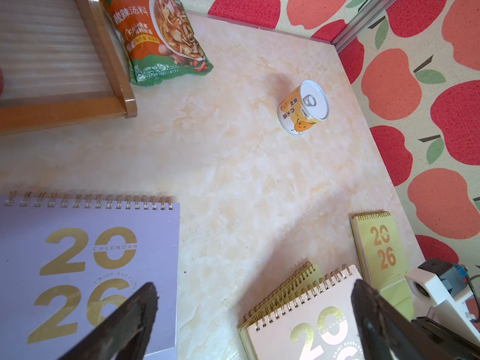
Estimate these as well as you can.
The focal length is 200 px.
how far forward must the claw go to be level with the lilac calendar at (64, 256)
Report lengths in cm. 6.6
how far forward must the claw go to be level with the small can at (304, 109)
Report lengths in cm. 29.5
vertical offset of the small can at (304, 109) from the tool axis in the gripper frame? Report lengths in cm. 2.8 up
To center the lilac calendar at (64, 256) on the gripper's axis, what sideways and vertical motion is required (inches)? 6.5 to the left, then 2.0 down
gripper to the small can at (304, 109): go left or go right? right
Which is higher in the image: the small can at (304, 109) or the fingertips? the small can at (304, 109)
